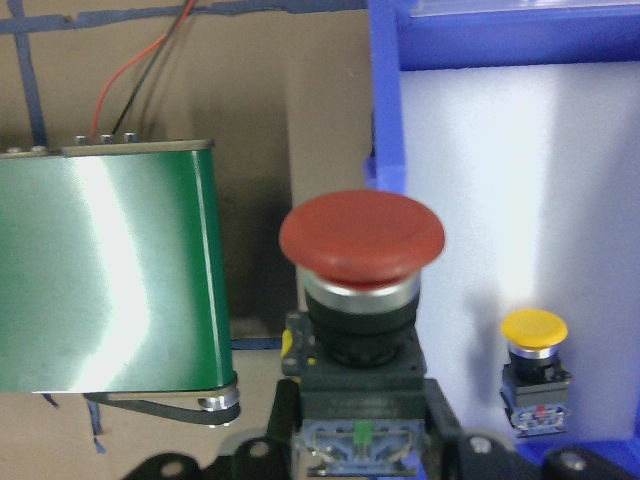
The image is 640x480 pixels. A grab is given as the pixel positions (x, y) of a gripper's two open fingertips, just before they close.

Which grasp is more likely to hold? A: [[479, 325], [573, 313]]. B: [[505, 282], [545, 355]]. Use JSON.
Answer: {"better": "A", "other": "finger_hits_object"}

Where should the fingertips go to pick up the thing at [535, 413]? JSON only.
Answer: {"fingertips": [[482, 373], [574, 364]]}

